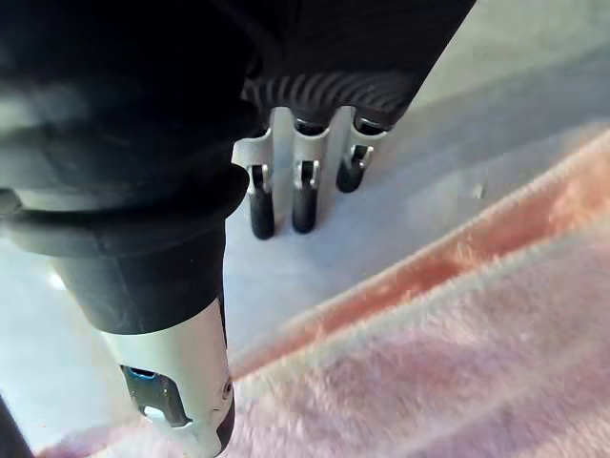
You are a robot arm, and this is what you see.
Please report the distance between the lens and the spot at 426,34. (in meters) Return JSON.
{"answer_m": 0.062}
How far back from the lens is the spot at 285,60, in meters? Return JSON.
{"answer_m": 0.062}
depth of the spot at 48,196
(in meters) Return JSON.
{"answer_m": 0.047}
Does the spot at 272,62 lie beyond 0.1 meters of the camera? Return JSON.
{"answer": false}
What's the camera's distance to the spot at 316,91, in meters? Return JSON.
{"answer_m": 0.076}
